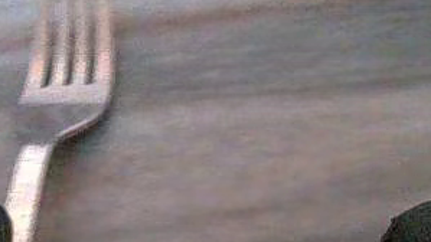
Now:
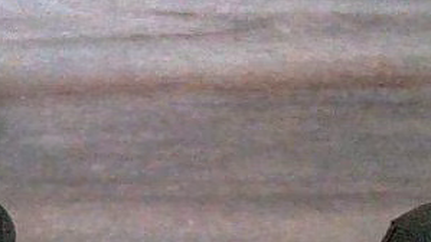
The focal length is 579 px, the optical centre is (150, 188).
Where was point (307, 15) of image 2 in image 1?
out of view
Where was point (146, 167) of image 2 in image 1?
[249, 72]
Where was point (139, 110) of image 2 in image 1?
[236, 30]
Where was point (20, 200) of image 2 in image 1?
[152, 104]
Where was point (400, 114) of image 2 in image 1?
out of view
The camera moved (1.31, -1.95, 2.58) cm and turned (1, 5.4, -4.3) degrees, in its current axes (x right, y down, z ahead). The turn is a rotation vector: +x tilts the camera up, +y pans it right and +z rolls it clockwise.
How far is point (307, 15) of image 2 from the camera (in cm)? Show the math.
Same point in image 1: out of view, so can't triangulate
Depth ≈ 14.5 cm
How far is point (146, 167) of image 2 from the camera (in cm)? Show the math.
Same point in image 1: (249, 72)
Lens distortion: small
Corrected for the turn = (249, 72) rotated by (-1, -5.4, 4.3) degrees = (201, 89)
Disparity in y = 89 − 167 = -78 px
Pixels from centre = 89 − 188 = -99 px
Depth = (focal length × move down − pixels from centre × move ahead) ÷ disparity = (579 × (-1.95) − (-99) × 2.58) ÷ (-78) = (-1129.05 − (-255.42)) ÷ (-78) = -873.63 ÷ (-78) = 11.2 cm
